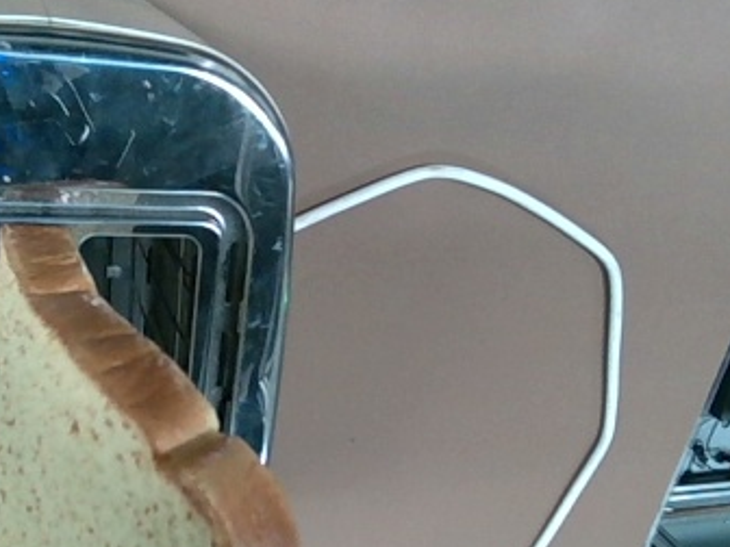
Is the separation between the toaster at pixel <27, 96> and the camera under 300 millimeters? Answer yes or no.
yes
farther from camera: the spot at <398, 530> or the bread at pixel <101, 487>?
the spot at <398, 530>
From where this photo was taken, how far away is the spot at <548, 426>? Answer in mm.
589 millimeters
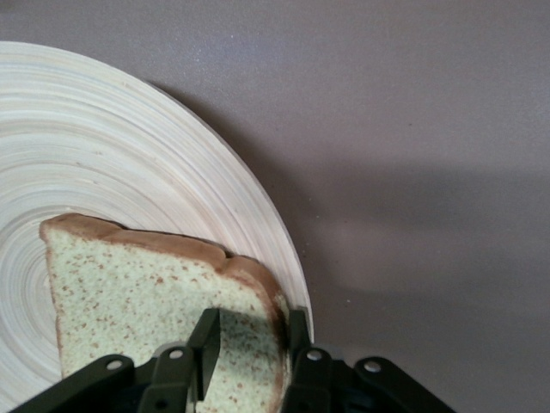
Is the separation between the plate at pixel <129, 163> and the camera under 300 millimeters? Answer yes or no.
yes
farther from camera: the spot at <161, 348> or the spot at <219, 59>?
the spot at <219, 59>
From where this photo was taken, how far away is the spot at <518, 291>? Answer in mm.
185 millimeters
